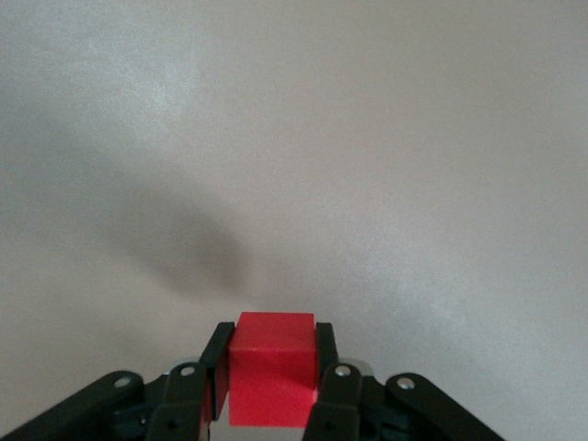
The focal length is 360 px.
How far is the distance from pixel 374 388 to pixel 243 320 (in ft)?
0.226

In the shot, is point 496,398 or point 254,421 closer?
point 254,421

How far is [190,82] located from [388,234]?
0.515ft

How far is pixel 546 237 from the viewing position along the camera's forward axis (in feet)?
0.820

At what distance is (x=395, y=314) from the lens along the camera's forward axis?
0.796 ft

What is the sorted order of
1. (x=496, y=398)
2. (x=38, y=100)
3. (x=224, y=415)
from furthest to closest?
(x=496, y=398) > (x=224, y=415) > (x=38, y=100)

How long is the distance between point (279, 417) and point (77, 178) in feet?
0.580

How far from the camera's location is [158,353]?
22.9cm

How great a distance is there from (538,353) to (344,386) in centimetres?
22.8

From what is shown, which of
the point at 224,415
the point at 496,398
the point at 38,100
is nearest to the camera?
the point at 38,100

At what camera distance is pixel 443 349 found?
0.249 m

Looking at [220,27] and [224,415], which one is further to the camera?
[224,415]

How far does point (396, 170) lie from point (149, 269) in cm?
17.0

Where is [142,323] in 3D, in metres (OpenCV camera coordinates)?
(-0.096, 0.066, 0.226)

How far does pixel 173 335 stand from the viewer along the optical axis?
229mm

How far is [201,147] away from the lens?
220 mm

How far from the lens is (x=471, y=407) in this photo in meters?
0.257

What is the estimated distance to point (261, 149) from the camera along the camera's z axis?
0.734 feet

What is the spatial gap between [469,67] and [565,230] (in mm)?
135

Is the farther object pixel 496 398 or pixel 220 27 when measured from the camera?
pixel 496 398

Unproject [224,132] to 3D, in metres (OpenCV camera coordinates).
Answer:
(-0.042, -0.054, 0.220)

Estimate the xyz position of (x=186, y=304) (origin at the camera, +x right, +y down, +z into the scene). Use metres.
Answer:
(-0.069, 0.054, 0.228)

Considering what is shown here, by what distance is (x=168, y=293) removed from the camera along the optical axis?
22.6cm
